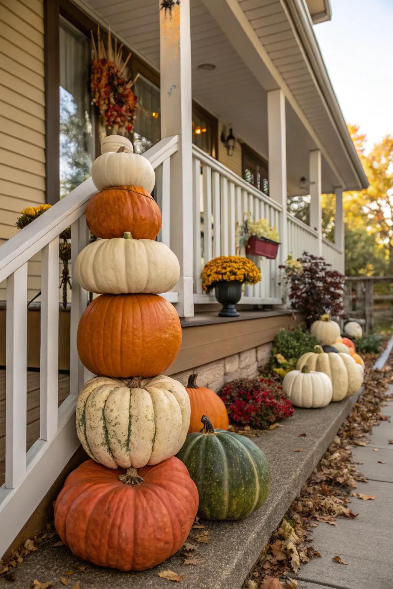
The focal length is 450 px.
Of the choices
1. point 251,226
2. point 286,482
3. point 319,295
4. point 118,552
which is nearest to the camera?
point 118,552

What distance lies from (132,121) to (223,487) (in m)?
4.06

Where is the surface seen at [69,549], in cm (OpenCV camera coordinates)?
(-47, 94, 168)

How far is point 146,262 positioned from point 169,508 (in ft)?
3.08

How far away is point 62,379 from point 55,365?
2.97ft

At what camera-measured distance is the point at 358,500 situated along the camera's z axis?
8.38ft

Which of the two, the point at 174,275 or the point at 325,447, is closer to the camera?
the point at 174,275

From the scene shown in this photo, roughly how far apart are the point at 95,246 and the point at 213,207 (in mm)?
2278

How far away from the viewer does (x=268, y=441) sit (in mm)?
2906

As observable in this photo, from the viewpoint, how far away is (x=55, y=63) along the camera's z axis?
3.99 m

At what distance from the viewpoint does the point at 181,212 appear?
2.92m

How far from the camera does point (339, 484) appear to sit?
2752mm

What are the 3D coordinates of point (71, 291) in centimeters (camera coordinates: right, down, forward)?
(-55, -1, 200)

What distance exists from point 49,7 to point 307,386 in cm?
392

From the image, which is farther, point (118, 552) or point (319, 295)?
point (319, 295)

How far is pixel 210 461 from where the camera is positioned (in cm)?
198

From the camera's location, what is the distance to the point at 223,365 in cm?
361

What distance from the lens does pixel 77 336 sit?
77.4 inches

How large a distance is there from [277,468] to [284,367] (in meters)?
2.08

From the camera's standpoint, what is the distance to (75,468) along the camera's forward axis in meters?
2.01

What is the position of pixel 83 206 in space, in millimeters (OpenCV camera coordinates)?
(-516, -403, 2078)

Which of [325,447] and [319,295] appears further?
[319,295]

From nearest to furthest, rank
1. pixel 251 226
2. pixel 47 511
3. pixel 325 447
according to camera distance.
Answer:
pixel 47 511
pixel 325 447
pixel 251 226
